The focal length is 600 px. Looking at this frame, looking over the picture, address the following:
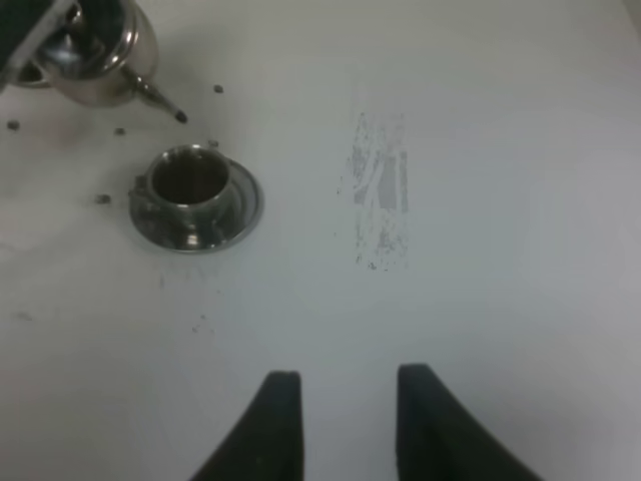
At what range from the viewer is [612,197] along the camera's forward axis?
0.491 metres

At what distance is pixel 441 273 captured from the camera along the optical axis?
1.437ft

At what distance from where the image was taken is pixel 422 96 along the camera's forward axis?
0.554 meters

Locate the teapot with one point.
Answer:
(95,54)

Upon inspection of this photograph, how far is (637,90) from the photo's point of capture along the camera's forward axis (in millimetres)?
575

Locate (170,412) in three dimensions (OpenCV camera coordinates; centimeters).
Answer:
(-8.9, 10.1, 36.5)

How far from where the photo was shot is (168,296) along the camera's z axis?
0.413 m

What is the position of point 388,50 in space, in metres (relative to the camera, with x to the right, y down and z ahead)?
(0.068, -0.189, 0.592)

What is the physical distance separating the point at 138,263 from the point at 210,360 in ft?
0.306

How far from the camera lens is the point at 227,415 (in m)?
0.366

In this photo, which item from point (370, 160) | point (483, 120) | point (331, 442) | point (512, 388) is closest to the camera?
point (331, 442)

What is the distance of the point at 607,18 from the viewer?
646mm

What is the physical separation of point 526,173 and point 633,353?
166 mm

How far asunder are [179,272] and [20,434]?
138 mm

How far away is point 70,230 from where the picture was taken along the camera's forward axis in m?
0.440

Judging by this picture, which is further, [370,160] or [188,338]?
[370,160]

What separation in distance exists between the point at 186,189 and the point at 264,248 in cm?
7.0

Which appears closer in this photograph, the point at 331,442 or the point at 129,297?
the point at 331,442
